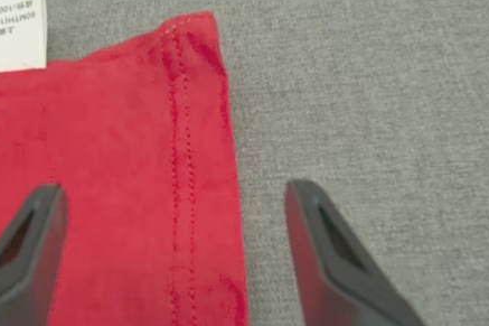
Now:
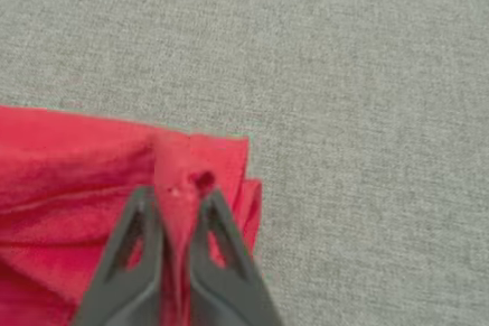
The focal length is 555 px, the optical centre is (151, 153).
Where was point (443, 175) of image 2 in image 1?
[488, 211]
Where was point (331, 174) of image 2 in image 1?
hidden
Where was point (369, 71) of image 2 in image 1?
[359, 87]
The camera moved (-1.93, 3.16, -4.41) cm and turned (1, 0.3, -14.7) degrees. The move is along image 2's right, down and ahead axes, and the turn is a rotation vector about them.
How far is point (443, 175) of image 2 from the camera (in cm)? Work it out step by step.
Same point in image 1: (488, 211)
Lens distortion: small
Corrected for the turn = (488, 211) rotated by (-1, -0.3, 14.7) degrees = (458, 304)
Parallax in y = 304 - 175 = 129 px
Pixels from centre = 304 - 153 = 151 px
Depth = (focal length * move down - pixels from centre * move ahead) / parallax = (555 * 3.16 - 151 * (-4.41)) / 129 = (1753.8 - (-665.91)) / 129 = 2419.71 / 129 = 18.8 cm
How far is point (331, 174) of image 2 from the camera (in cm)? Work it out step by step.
Same point in image 1: hidden, so can't triangulate
Depth ~ 18.5 cm
